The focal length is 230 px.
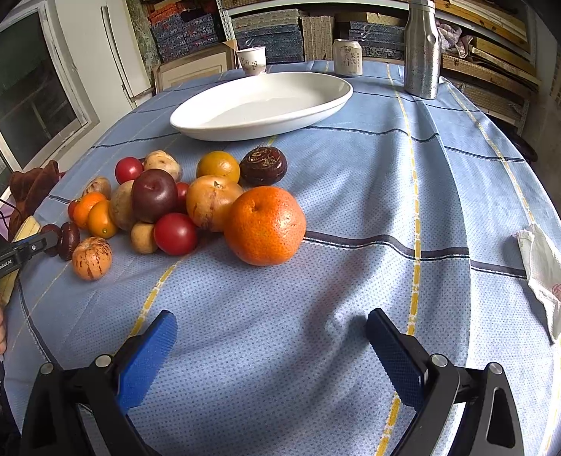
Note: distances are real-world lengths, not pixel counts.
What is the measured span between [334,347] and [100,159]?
1.632ft

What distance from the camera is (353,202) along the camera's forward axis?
0.17m

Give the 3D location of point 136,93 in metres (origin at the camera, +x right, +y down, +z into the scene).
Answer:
(-0.985, -0.965, 1.216)

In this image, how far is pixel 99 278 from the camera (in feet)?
0.49

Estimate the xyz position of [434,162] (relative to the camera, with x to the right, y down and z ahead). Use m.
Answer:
(0.151, -0.067, 0.188)

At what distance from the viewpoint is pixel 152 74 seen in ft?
4.12

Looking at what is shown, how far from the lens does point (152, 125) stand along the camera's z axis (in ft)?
1.28

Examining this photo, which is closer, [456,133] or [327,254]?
[327,254]

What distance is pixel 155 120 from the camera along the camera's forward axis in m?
0.41

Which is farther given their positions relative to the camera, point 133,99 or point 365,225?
point 133,99

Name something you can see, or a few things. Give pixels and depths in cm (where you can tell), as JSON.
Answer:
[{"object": "metal bottle", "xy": [421, 47]}, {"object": "paper cup", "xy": [252, 60], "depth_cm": 45.6}, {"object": "folded white cloth", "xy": [545, 275]}, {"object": "can", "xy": [348, 56], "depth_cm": 39.2}, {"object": "white oval plate", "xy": [260, 104], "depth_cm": 33.1}]

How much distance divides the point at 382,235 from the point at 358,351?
75 mm

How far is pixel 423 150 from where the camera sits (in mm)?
207

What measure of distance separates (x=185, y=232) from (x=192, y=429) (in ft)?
0.40

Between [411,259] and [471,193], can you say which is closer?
[411,259]

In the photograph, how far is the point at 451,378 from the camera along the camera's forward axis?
0.05 meters

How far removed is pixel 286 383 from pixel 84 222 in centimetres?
24.0

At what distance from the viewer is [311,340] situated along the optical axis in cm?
10.7
